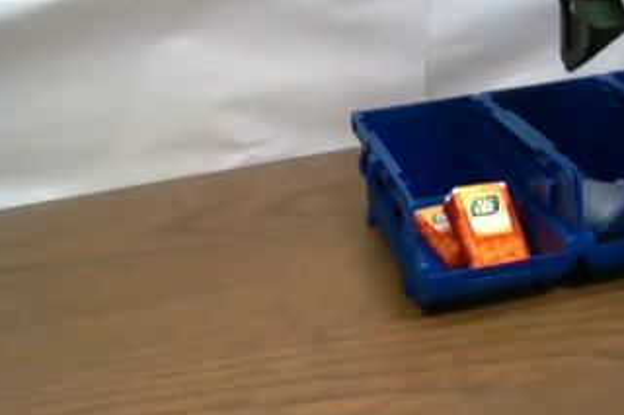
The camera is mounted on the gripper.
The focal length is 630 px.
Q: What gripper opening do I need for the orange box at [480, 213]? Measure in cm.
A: roughly 3.8 cm
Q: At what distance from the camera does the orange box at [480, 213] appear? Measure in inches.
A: roughly 15.5 in
